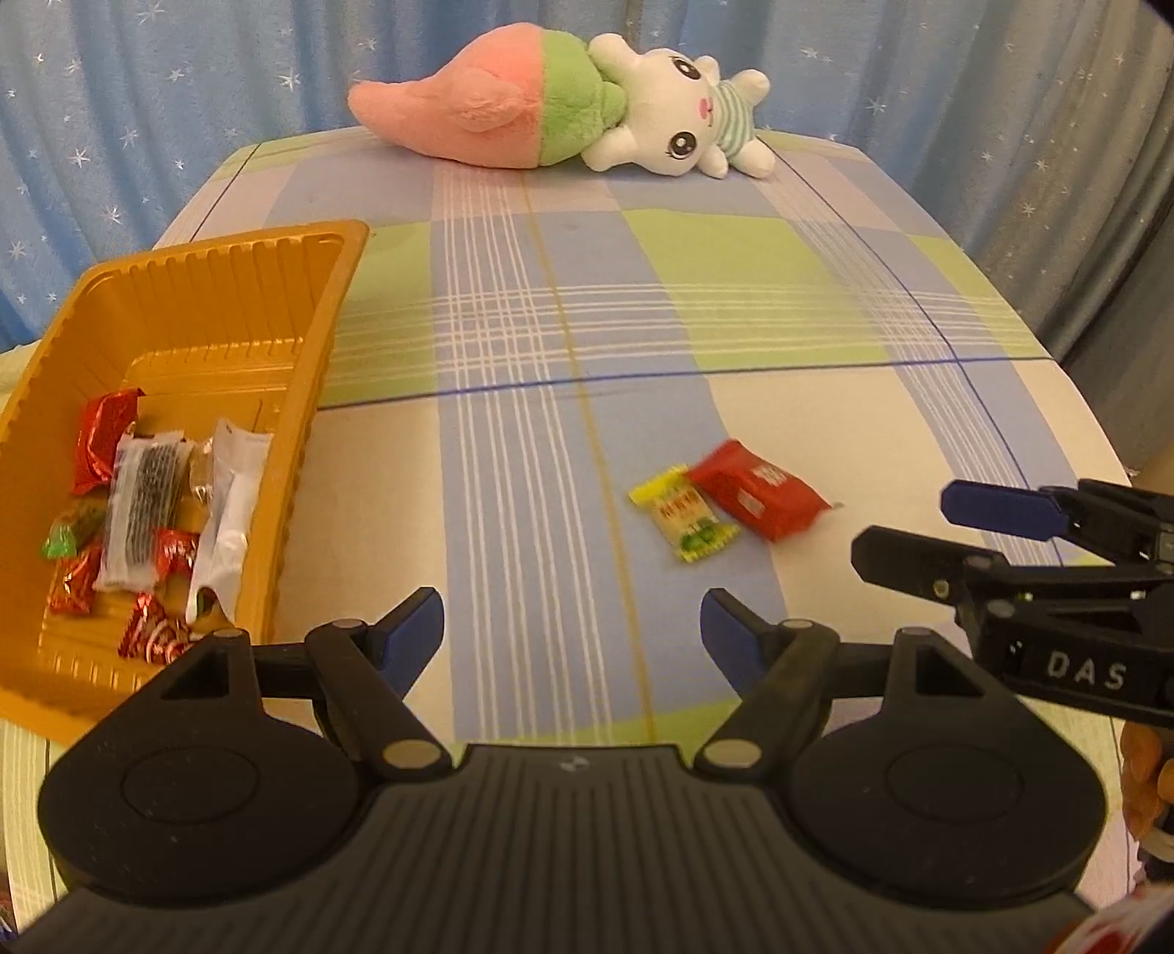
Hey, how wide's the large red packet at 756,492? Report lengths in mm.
31

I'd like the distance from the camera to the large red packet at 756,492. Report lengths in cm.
23.3

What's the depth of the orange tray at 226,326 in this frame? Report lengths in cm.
28.0

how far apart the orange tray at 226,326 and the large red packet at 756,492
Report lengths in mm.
313

